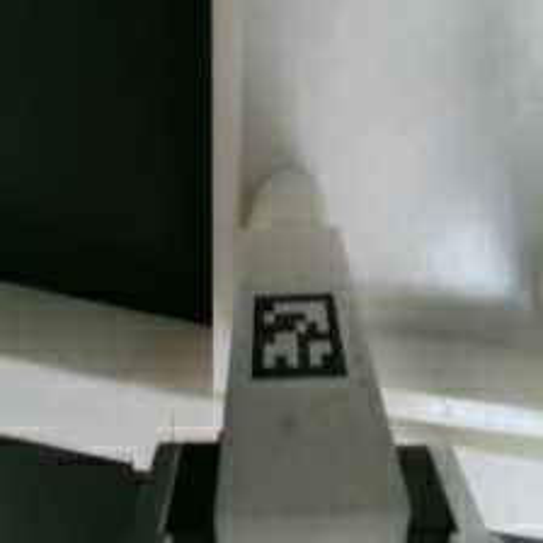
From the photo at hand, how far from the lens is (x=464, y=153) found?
0.14 m

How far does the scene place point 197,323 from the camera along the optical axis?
167mm

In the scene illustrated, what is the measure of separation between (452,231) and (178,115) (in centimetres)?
10.9

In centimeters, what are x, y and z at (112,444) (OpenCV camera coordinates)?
(-6.3, 3.9, 14.8)

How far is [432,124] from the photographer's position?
141mm

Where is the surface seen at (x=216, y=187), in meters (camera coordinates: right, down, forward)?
(-0.020, -0.016, 0.133)

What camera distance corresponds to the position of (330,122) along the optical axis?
14.3 centimetres

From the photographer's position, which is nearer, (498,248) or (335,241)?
(335,241)

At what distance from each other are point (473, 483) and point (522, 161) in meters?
0.07

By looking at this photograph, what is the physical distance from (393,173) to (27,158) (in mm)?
145

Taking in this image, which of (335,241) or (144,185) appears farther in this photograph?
(144,185)

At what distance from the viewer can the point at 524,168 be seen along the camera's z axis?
0.468 feet

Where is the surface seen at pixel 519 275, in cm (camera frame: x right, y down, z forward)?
(9.7, 0.2, 15.2)

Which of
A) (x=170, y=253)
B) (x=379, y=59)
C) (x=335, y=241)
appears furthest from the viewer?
(x=170, y=253)

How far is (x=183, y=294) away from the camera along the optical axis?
0.16 m

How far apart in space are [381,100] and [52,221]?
0.444 feet

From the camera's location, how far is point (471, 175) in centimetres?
14.5

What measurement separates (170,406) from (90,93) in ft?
0.24

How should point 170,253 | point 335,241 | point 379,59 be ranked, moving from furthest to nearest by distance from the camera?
1. point 170,253
2. point 379,59
3. point 335,241

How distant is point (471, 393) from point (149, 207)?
0.432 feet

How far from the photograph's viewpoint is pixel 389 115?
0.464ft

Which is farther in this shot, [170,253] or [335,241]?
[170,253]

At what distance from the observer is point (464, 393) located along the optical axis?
0.471ft
